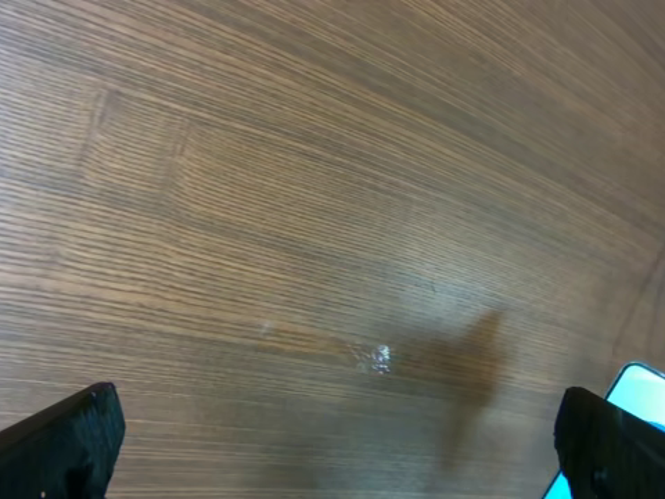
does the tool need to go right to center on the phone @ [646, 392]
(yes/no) yes
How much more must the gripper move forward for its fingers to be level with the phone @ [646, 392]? The phone @ [646, 392] is 13 centimeters ahead.
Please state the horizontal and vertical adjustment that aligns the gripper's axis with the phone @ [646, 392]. It's 18 centimeters right and 12 centimeters down.
